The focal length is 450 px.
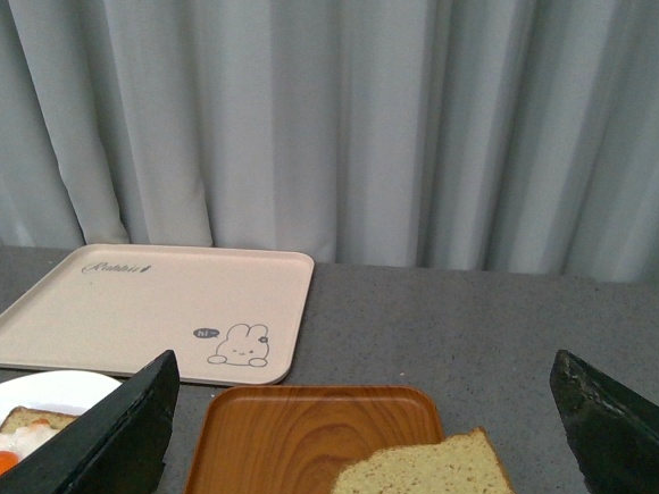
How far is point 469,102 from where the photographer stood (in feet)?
1.94

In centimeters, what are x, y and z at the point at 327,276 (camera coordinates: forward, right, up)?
(66.5, -0.3, -4.4)

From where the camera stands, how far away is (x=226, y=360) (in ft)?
1.66

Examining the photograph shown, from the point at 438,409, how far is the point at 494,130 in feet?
1.18

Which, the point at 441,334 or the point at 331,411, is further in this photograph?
the point at 441,334

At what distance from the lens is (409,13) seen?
52.6 cm

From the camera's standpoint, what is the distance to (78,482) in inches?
2.55

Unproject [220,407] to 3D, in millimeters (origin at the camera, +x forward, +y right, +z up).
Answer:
(443, -108, -160)

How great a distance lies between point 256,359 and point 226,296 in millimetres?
133

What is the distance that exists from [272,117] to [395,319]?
30.2 centimetres

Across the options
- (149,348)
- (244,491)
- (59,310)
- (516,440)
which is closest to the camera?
(244,491)

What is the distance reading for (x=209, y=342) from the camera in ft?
1.74

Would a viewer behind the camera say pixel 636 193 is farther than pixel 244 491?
Yes

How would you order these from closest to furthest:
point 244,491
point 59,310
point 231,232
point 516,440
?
point 244,491 < point 516,440 < point 59,310 < point 231,232

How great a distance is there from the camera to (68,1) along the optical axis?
1.775ft

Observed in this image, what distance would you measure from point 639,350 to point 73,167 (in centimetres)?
75.8

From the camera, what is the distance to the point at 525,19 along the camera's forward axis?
53.7 cm

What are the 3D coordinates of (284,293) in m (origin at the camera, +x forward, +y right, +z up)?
(0.620, -0.062, -0.064)

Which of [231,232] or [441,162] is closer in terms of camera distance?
[441,162]

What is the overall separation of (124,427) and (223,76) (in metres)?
0.56

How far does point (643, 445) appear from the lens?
74mm

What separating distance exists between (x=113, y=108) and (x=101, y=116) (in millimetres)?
27

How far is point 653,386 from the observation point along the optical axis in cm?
47.4
